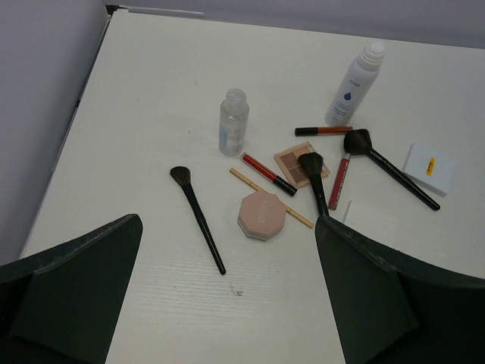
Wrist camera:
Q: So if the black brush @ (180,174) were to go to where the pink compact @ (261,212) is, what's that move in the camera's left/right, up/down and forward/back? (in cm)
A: 11.9 cm right, then 5.5 cm down, then 3.9 cm back
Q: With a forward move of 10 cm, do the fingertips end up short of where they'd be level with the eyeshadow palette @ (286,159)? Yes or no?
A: yes
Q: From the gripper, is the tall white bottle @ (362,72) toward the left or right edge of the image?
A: right
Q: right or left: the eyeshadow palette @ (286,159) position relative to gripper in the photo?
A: right
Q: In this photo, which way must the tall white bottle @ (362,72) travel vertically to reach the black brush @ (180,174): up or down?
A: down
